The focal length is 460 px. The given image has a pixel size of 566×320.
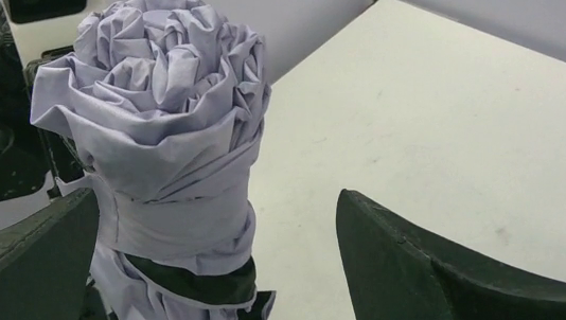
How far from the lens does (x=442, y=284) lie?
8.3cm

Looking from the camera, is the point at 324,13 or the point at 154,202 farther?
the point at 324,13

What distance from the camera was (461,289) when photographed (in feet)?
0.253

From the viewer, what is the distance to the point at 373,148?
28.09 inches

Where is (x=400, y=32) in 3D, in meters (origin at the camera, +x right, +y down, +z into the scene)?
(0.207, -0.229, 0.843)

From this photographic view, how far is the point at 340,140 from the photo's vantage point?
0.746 meters

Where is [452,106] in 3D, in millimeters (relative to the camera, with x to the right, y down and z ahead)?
(246, -80, 708)

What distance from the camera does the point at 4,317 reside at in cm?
8.0

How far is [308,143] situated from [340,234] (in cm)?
62.0

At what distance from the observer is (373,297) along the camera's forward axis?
0.388 feet

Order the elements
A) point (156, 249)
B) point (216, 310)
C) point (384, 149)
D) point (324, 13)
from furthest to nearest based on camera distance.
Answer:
1. point (324, 13)
2. point (384, 149)
3. point (216, 310)
4. point (156, 249)

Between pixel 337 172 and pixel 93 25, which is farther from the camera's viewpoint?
pixel 337 172

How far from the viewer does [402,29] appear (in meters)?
0.846

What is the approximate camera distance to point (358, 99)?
0.785m

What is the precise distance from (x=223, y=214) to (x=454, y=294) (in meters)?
0.105

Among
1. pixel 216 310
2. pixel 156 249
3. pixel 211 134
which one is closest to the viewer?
pixel 211 134

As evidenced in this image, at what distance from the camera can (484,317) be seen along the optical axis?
7.1 cm

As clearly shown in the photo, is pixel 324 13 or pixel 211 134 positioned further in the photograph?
pixel 324 13

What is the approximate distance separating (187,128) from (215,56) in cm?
2.6

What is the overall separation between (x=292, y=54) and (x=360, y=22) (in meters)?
0.145

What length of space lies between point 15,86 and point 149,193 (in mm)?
206

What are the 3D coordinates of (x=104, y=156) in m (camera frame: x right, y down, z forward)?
(-0.054, -0.001, 0.135)

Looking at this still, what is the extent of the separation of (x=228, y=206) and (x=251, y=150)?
2.4 centimetres
